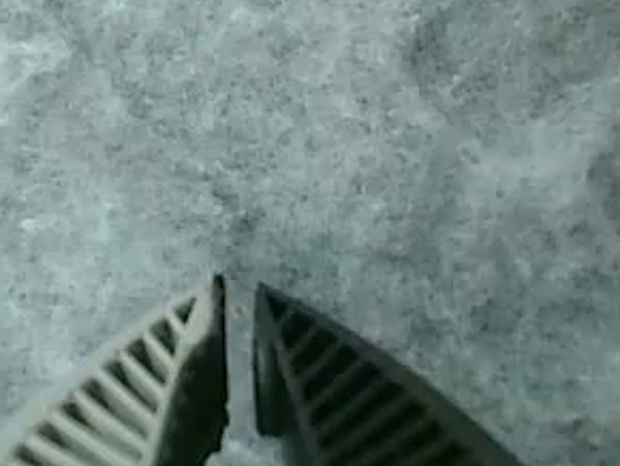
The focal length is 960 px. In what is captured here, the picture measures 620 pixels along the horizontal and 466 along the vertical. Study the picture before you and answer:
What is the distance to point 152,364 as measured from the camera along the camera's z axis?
0.384 feet

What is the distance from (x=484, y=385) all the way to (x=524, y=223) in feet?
0.081

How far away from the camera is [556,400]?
13.8 cm

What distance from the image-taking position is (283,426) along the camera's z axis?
11.3cm

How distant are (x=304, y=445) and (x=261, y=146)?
0.058 m

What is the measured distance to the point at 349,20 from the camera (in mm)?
149

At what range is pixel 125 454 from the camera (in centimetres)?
10.2

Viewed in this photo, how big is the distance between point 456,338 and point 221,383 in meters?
0.037

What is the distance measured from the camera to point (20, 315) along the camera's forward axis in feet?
0.472

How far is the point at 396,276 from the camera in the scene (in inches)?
5.60

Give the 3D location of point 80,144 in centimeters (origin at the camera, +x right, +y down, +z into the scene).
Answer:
(-3.5, -1.4, 14.8)

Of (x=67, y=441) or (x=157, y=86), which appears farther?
(x=157, y=86)

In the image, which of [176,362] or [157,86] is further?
[157,86]

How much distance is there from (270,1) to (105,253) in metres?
0.047

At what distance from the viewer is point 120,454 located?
0.336 feet

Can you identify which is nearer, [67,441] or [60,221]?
[67,441]

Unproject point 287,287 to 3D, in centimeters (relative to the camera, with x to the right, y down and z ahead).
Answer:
(-0.3, 0.8, 14.3)

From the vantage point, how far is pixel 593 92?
5.76 inches

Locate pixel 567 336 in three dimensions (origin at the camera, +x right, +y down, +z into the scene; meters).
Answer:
(0.037, 0.015, 0.140)

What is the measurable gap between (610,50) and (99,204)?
0.082 meters

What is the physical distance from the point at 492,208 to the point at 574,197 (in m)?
0.012
